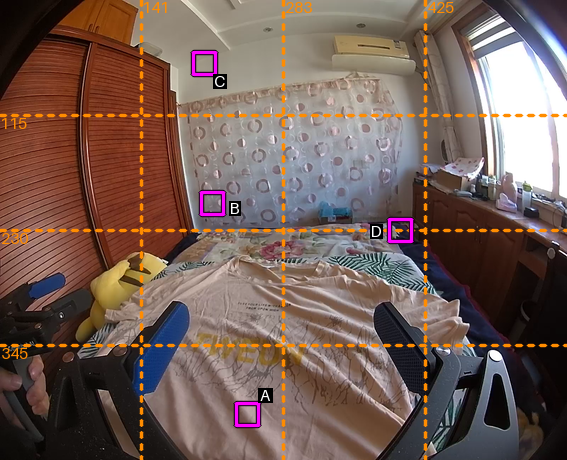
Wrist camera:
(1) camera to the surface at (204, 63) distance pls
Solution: approximately 179 cm
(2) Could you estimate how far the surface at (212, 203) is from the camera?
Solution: approximately 233 cm
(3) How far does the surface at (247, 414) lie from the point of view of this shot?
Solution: approximately 18 cm
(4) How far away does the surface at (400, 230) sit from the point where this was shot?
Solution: approximately 136 cm
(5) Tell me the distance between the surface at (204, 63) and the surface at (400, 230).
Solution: approximately 263 cm
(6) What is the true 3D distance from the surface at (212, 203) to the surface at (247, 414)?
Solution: approximately 235 cm
